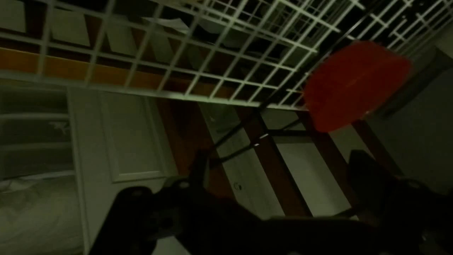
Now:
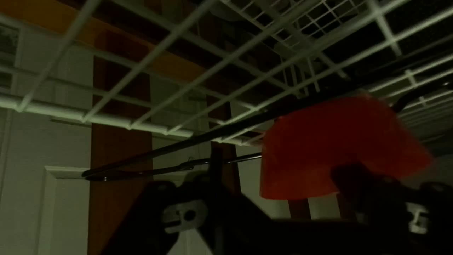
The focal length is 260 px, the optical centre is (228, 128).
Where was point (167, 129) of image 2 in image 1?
[245, 101]
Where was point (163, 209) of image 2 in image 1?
on the gripper
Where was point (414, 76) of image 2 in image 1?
[380, 20]
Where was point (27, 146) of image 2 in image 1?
[102, 211]
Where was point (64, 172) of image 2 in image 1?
hidden
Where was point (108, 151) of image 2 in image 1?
[191, 161]
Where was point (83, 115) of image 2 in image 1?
[207, 97]
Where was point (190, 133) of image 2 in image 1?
[258, 101]
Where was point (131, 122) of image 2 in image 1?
[227, 99]
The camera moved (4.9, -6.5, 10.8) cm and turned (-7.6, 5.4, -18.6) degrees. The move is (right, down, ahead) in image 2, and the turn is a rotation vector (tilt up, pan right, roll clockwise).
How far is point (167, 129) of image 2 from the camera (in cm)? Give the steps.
In image 1: (245, 101)
Lens distortion: small
Corrected for the turn = (245, 101) rotated by (7.6, -5.4, 18.6) degrees = (234, 69)
Parallax in x = 234 - 167 = 67 px
Pixels from centre = 234 - 228 = 6 px
Depth = (focal length * move right - pixels from centre * move ahead) / parallax = (260 * 4.9 - 6 * 10.8) / 67 = (1274 - 64.8) / 67 = 1209.2 / 67 = 18.0 cm
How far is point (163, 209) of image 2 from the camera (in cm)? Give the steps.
In image 1: it moves with the camera, so can't triangulate
Estimated depth ~ 9.8 cm
